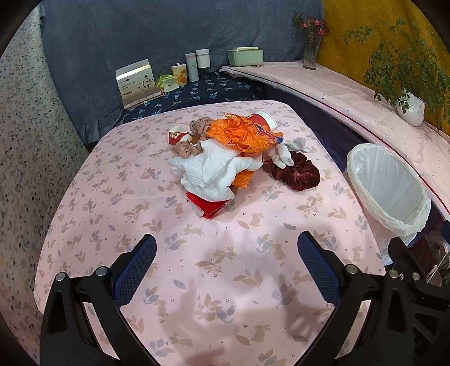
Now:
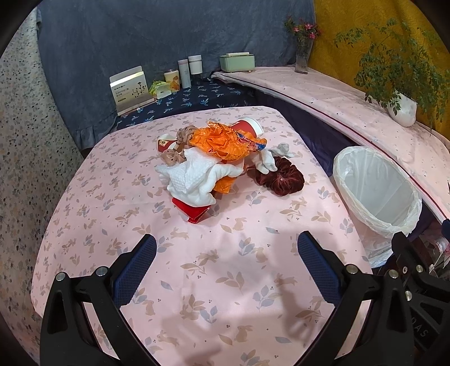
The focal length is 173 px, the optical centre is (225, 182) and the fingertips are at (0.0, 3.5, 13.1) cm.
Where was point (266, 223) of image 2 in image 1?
[284, 219]
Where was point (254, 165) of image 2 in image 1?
[271, 159]
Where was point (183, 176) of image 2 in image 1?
[200, 168]
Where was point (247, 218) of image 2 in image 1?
[264, 213]
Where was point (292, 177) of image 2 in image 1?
[309, 173]
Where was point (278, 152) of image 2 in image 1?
[294, 146]
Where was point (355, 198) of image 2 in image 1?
[369, 194]
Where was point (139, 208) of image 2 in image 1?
[150, 203]
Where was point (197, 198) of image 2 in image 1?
[215, 192]
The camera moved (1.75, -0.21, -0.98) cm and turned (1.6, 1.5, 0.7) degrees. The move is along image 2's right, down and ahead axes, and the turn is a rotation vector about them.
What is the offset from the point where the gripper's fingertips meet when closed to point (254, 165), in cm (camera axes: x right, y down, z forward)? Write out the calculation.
In image 1: (271, 159)
Lens distortion: small
Corrected for the turn = (271, 159) rotated by (-1.6, -1.5, -0.7) degrees = (266, 164)
Parallax in x = 266 - 254 = 12 px
Pixels from centre = 266 - 225 = 41 px
Depth = (focal length * move right - pixels from centre * move ahead) / parallax = (173 * 1.75 - 41 * (-0.98)) / 12 = (302.75 - (-40.18)) / 12 = 342.93 / 12 = 28.6 cm
Right of the camera = (x - centre x) * depth / focal length = (254 - 225) * 28.6 / 173 = 4.8 cm
Down from the camera = (y - centre y) * depth / focal length = (165 - 182) * 28.6 / 173 = -2.8 cm
Offset = (right, down, depth) - fingertips = (4.8, -2.8, 28.6) - (0.0, 3.5, 13.1) = (4.8, -6.3, 15.5) cm
Is that point where the fingertips would close? no
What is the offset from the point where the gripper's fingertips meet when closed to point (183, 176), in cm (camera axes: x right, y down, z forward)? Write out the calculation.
In image 1: (200, 168)
Lens distortion: too large to triangulate
Estimated depth: about 20.7 cm
Right of the camera: about -5.2 cm
Down from the camera: about -0.8 cm
Offset = (right, down, depth) - fingertips = (-5.2, -0.8, 20.7) - (0.0, 3.5, 13.1) = (-5.2, -4.3, 7.6) cm
Is that point where the fingertips would close? no
